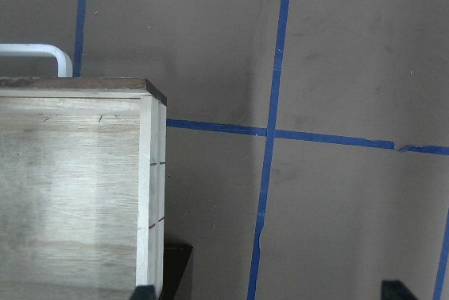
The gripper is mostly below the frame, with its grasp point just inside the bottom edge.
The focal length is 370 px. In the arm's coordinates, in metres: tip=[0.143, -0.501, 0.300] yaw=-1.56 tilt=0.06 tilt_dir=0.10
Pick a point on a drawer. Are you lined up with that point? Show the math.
Drawer: at (62, 202)
Spot straight below the gripper: (251, 191)
Error right in the picture: about -0.180 m
Error up in the picture: about 0.010 m (as if seen from straight overhead; perspective puts the point's pixel below the landing spot)
Picture right, in the arm's axes = (cos(yaw), sin(yaw)) = (cos(-1.56), sin(-1.56)) = (0.011, -1.000)
Picture up, in the arm's axes = (-sin(yaw), cos(yaw)) = (1.000, 0.011)
Move = error right * picture right + error up * picture up = -0.180 * (0.011, -1.000) + 0.010 * (1.000, 0.011) = (0.008, 0.180) m
New position = tip + move = (0.143, -0.501) + (0.008, 0.180) = (0.151, -0.321) m
Distance to move = sqrt(0.008^2 + 0.180^2) = 0.180 m
Lined up (within 0.02 m)? 0.180 >= 0.02, so no
